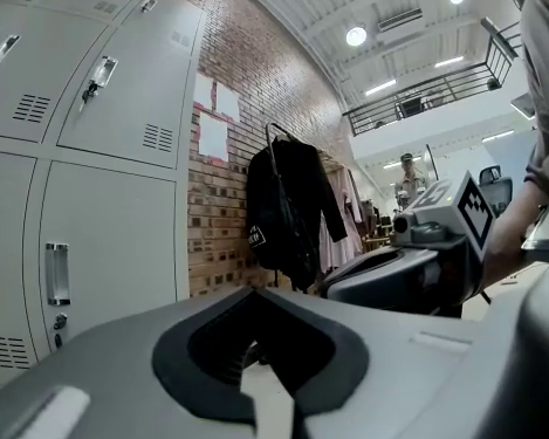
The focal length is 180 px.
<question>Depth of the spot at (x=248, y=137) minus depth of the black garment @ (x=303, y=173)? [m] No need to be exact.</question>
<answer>0.2 metres</answer>
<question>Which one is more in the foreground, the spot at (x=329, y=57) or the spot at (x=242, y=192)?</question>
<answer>the spot at (x=242, y=192)</answer>
